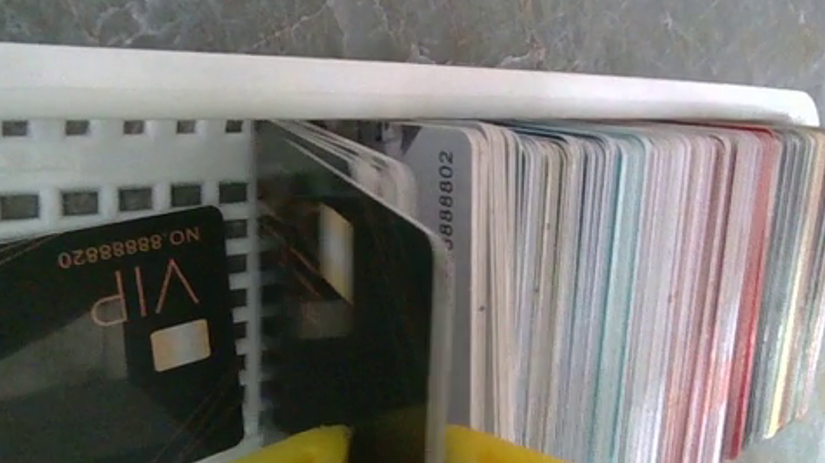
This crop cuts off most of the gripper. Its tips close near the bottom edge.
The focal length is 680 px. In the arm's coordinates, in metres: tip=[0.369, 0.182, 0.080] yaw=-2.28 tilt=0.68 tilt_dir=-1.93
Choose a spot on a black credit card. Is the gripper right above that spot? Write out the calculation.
Black credit card: at (373, 312)
Where the gripper would land: (301, 382)
Offset right in the picture ≈ -0.005 m (as if seen from straight overhead; perspective puts the point's pixel right of the landing spot)
Offset up in the picture ≈ 0.024 m
Picture right, in the arm's axes = (cos(yaw), sin(yaw)) = (cos(-2.28), sin(-2.28)) = (-0.651, -0.759)
Picture up, in the arm's axes = (-sin(yaw), cos(yaw)) = (0.759, -0.651)
Move = offset right * picture right + offset up * picture up = -0.005 * (-0.651, -0.759) + 0.024 * (0.759, -0.651) = (0.021, -0.012) m
Goal = tip + move = (0.369, 0.182) + (0.021, -0.012) = (0.390, 0.170) m
Distance to move = sqrt(0.021^2 + (-0.012)^2) = 0.024 m
Lined up (within 0.02 m)? 0.024 >= 0.02, so no
